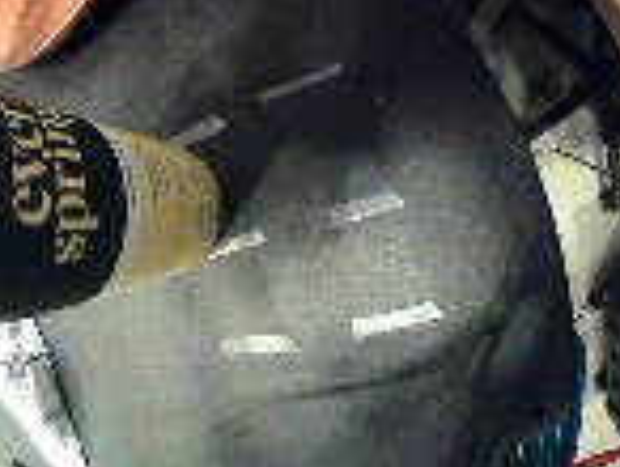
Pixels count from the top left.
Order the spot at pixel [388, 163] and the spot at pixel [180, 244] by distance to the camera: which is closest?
The spot at pixel [180, 244] is the nearer one.
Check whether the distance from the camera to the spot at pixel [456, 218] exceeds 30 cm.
no
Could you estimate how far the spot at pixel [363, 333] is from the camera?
Its depth is about 18.1 cm.
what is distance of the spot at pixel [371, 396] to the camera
18.5 cm, roughly.
